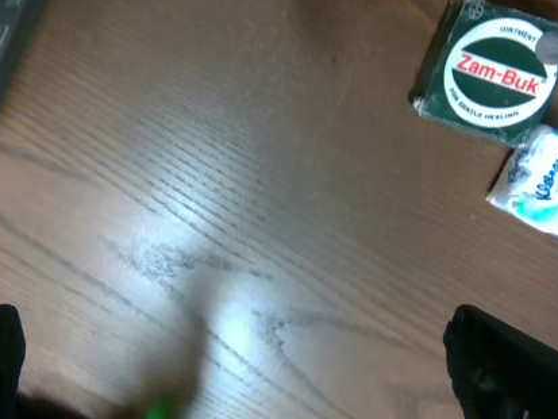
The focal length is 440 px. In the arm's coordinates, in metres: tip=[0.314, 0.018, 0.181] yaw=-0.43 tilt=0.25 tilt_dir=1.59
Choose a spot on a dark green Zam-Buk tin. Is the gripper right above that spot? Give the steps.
Dark green Zam-Buk tin: at (501, 53)
Where the gripper would land: (261, 159)
Gap right in the image ≈ 0.124 m
Gap up in the image ≈ 0.067 m
Image right, in the arm's axes = (cos(yaw), sin(yaw)) = (cos(-0.43), sin(-0.43)) = (0.909, -0.417)
Image up, in the arm's axes = (-sin(yaw), cos(yaw)) = (0.417, 0.909)
Move = gap right × image right + gap up × image up = 0.124 × (0.909, -0.417) + 0.067 × (0.417, 0.909) = (0.141, 0.009) m
New position = tip + move = (0.314, 0.018) + (0.141, 0.009) = (0.455, 0.027) m
Distance to move = √(0.141² + 0.009²) = 0.141 m
Lined up (within 0.02 m)? 0.141 ≥ 0.02, so no
